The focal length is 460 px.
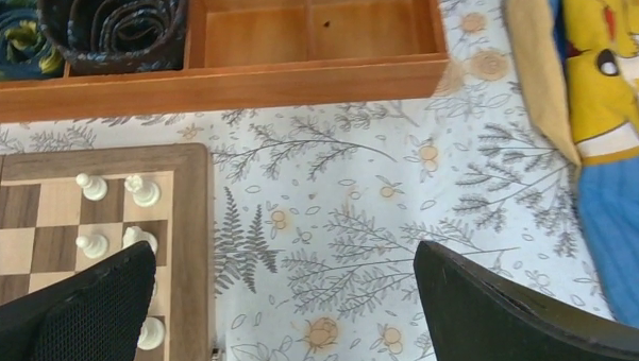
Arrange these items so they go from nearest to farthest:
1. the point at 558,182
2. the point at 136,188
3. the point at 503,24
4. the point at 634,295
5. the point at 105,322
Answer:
the point at 105,322, the point at 136,188, the point at 634,295, the point at 558,182, the point at 503,24

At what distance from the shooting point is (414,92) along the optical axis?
34.3 centimetres

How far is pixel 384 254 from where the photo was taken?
312 millimetres

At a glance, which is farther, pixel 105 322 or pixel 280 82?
pixel 280 82

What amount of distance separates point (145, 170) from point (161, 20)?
0.112m

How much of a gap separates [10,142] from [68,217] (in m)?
0.100

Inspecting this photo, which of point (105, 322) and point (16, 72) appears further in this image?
point (16, 72)

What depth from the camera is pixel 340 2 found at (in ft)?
1.222

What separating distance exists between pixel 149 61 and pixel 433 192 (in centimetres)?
21.0

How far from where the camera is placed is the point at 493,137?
1.118 ft

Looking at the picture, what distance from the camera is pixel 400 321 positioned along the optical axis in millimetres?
298

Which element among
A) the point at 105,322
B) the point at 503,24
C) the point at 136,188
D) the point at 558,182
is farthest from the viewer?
the point at 503,24

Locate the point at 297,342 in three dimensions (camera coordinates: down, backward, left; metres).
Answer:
(0.105, -0.293, 0.015)

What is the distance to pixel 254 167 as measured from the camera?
332mm

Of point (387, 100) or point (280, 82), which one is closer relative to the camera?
point (280, 82)

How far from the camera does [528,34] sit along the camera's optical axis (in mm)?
345

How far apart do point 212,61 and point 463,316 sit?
0.982ft

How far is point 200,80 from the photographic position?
0.305 m

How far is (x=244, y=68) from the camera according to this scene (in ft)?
0.997

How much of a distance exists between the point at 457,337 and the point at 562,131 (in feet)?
0.826

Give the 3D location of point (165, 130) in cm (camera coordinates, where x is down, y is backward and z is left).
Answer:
(-3.8, -34.2, 11.7)

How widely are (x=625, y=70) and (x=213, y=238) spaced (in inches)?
12.62

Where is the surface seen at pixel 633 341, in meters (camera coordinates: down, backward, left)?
(0.025, -0.073, -0.048)
